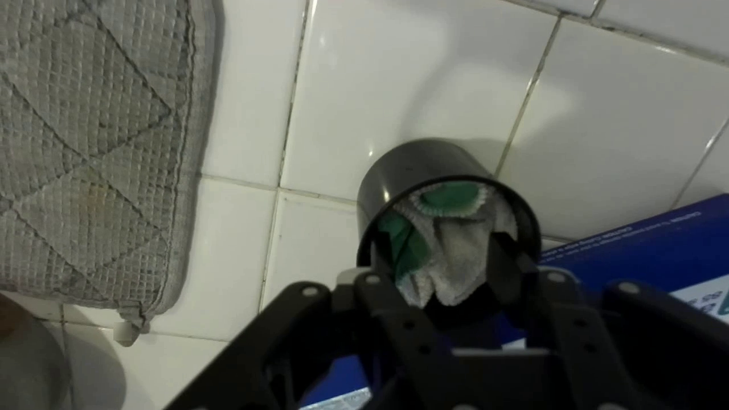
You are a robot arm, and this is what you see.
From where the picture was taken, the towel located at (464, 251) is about 0.202 meters away.
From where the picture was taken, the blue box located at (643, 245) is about 0.236 meters away.
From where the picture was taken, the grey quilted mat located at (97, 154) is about 0.203 meters away.
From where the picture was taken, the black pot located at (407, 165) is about 0.190 meters away.
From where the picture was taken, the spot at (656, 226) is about 0.245 meters away.
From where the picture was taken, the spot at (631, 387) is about 0.075 meters away.
